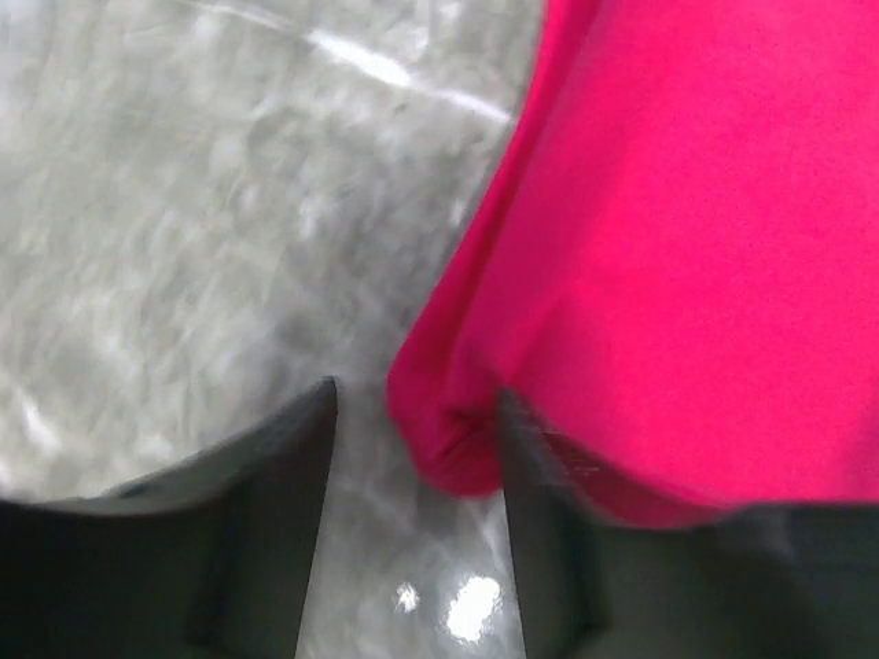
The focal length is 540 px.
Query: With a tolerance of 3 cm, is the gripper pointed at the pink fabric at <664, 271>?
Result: No.
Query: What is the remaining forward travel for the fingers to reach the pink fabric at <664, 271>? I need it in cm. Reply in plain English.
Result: Along where the gripper points, the separation between its tips and the pink fabric at <664, 271> is 4 cm.
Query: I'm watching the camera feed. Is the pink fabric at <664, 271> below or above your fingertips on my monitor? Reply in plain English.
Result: The pink fabric at <664, 271> appears above the fingertips in the frame.
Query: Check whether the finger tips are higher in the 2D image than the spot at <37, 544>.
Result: Yes.
